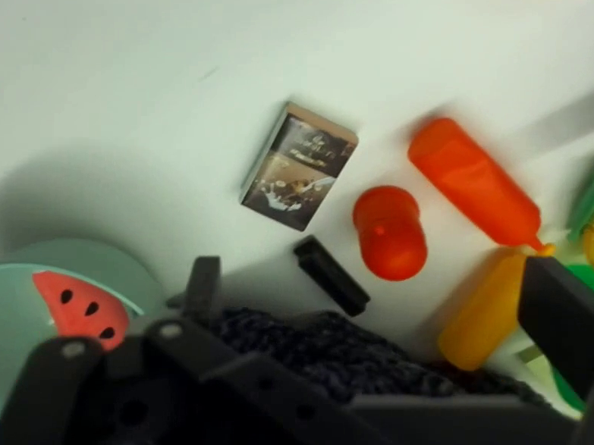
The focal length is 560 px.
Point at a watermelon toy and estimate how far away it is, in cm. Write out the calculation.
Pixel: (88, 312)
Edges: (43, 298), (126, 326)
Size in pixels = sqrt((126 - 43)**2 + (326 - 298)**2) = 88 px
Actual size ~ 6.1 cm
Depth = focal length * actual size / size in pixels = 560 * 6.1 / 88 = 38.8 cm
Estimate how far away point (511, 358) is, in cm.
43.8
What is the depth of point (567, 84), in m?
0.333
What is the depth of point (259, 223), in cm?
40.0
